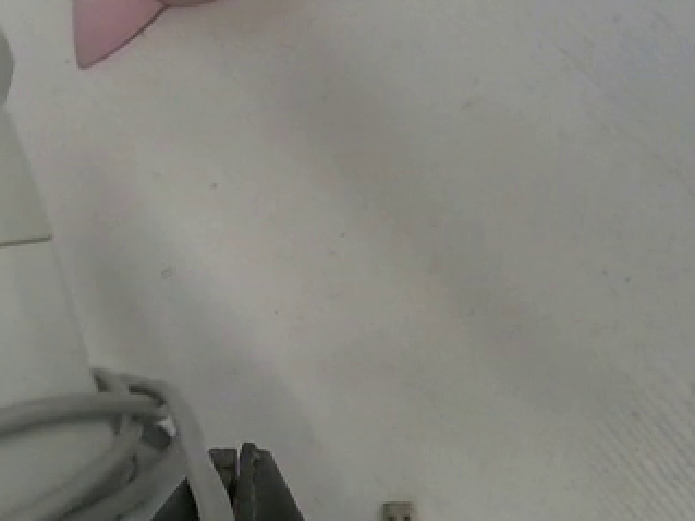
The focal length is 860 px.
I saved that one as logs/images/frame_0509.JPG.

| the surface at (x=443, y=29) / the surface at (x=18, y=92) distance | 22.0 cm |
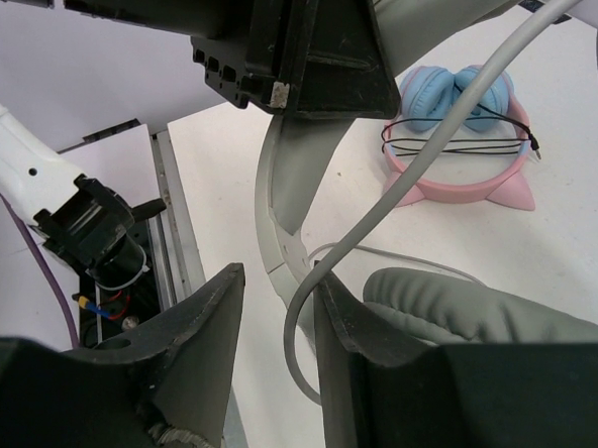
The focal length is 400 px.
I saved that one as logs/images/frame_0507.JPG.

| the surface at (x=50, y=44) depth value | 55.4 cm |
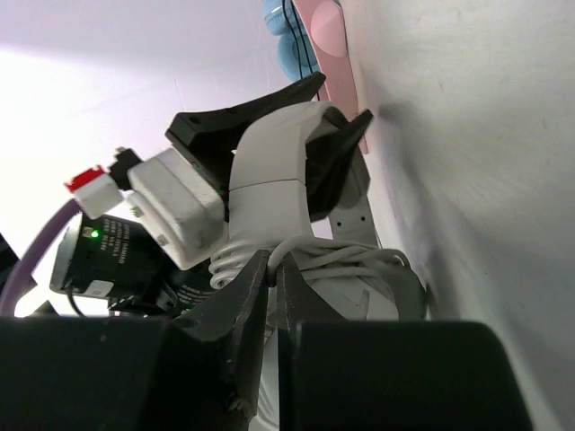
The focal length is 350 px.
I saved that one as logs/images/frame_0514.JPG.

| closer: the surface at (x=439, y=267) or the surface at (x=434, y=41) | the surface at (x=434, y=41) |
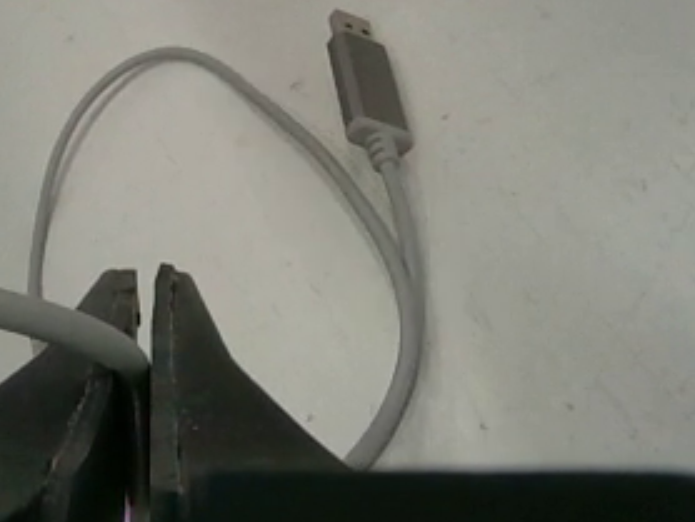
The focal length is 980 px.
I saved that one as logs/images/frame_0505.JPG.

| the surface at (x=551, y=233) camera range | 22.4 cm |
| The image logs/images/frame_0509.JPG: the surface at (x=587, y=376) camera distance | 32.6 cm |
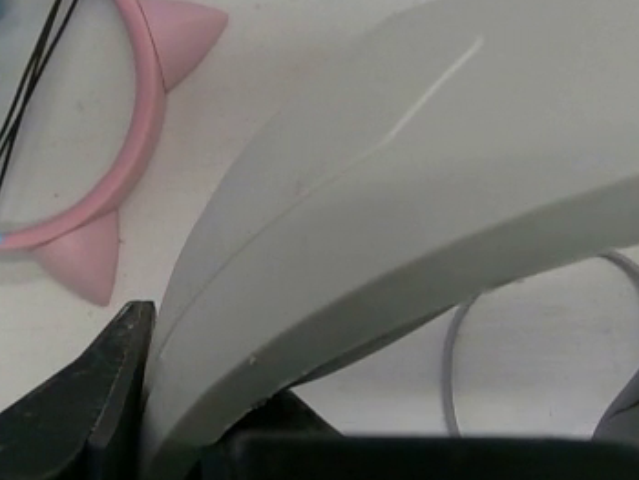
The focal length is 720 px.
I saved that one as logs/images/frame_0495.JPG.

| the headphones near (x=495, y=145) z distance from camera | 6.7 cm |
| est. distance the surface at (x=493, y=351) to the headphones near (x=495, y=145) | 30.7 cm |
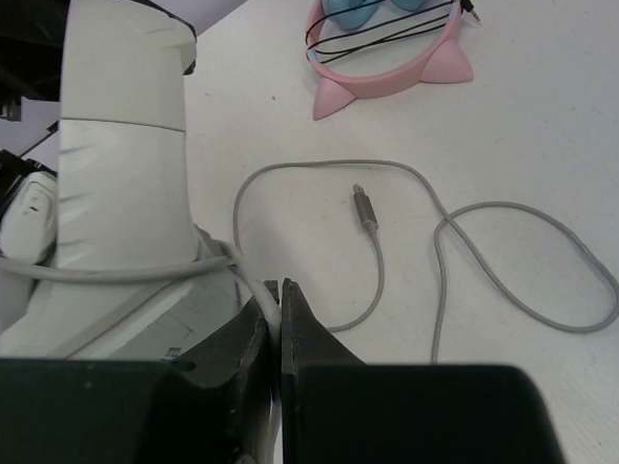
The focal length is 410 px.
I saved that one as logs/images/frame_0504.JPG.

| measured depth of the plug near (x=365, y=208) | 38.2 cm |
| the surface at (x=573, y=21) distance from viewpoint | 40.9 cm |
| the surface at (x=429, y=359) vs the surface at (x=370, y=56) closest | the surface at (x=429, y=359) |
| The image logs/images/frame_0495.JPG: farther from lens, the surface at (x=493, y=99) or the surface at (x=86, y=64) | the surface at (x=86, y=64) |
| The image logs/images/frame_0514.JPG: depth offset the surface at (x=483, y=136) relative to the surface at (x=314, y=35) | -24.1 cm |
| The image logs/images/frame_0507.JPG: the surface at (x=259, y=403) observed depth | 37.4 cm |
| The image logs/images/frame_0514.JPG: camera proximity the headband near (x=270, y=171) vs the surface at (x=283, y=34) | the headband near (x=270, y=171) |
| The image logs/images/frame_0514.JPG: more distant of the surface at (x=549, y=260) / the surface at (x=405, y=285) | the surface at (x=405, y=285) |
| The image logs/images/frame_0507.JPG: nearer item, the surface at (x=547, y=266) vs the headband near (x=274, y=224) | the headband near (x=274, y=224) |
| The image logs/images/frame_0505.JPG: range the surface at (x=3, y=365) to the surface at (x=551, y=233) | 19.4 cm |
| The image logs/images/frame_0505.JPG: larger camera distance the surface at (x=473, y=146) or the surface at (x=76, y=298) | the surface at (x=76, y=298) |
